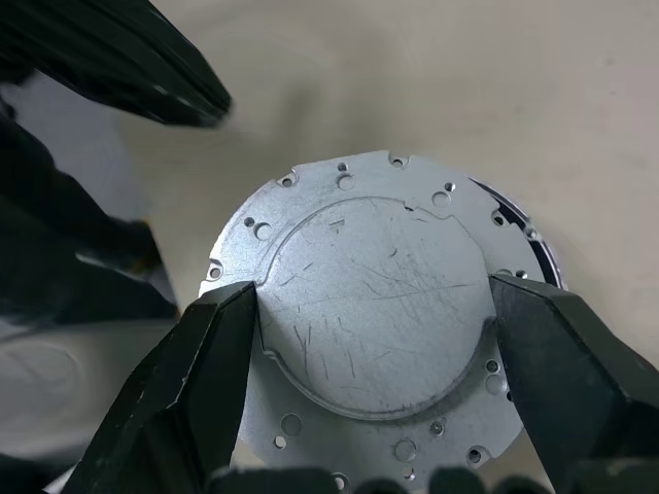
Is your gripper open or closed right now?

Your gripper is partly open, with its jaws on either side of a metal disc.

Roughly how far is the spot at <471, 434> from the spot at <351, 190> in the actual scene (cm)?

6.3 cm

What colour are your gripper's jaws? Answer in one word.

Black

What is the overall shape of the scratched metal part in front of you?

Round and flat, like a disc

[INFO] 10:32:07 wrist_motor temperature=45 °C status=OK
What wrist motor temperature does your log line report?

The log line reports a wrist motor temperature of 45 °C.

